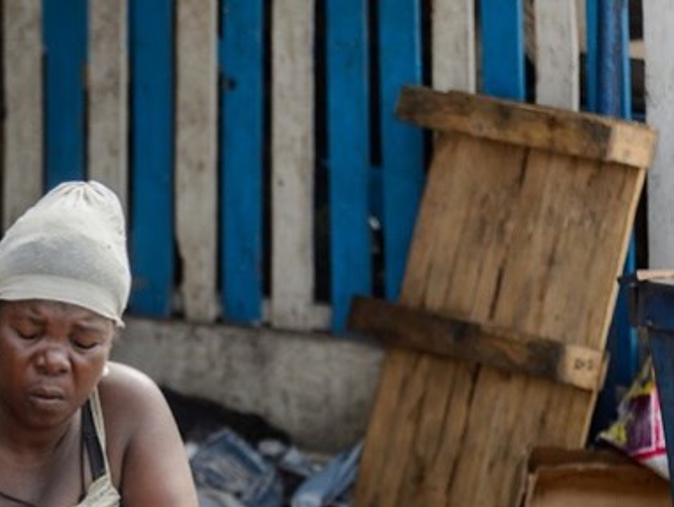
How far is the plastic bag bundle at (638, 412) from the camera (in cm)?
624.6
